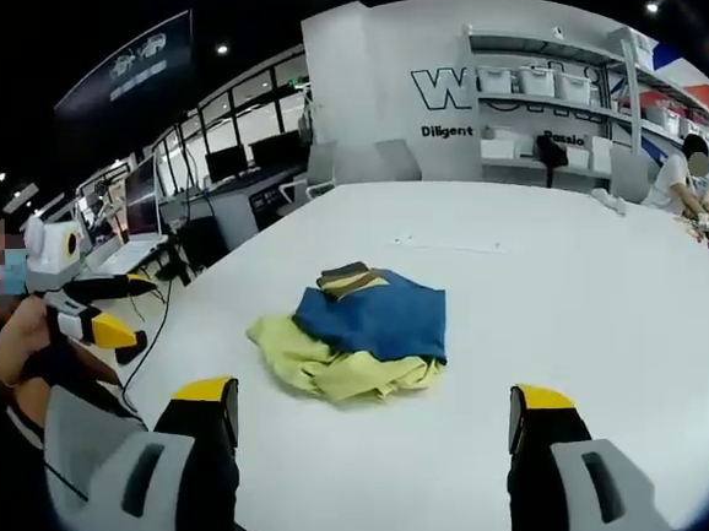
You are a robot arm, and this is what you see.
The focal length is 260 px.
Prompt: camera to the surface at [501, 198] distance pls
Response: 764 mm

Prompt: Estimate the camera's range to the surface at [297, 190].
Response: 2337 mm

Prompt: How far is the surface at [234, 302] from me, looking through this camera?
Response: 477 mm

